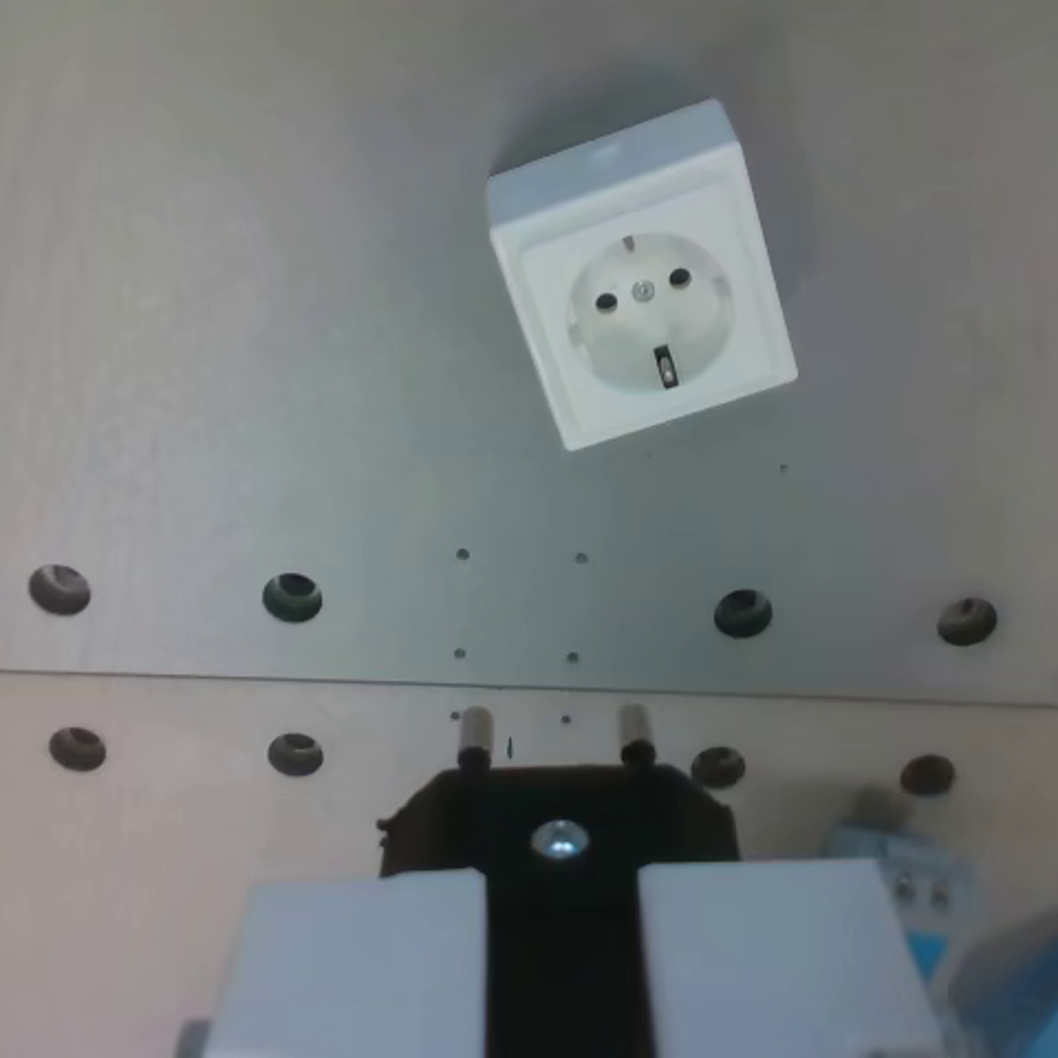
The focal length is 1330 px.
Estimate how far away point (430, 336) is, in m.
0.370
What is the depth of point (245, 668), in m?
0.423
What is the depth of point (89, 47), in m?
0.335
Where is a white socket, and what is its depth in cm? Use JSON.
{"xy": [629, 241], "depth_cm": 31.0}
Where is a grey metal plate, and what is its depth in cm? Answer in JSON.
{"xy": [168, 331], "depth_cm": 37.0}
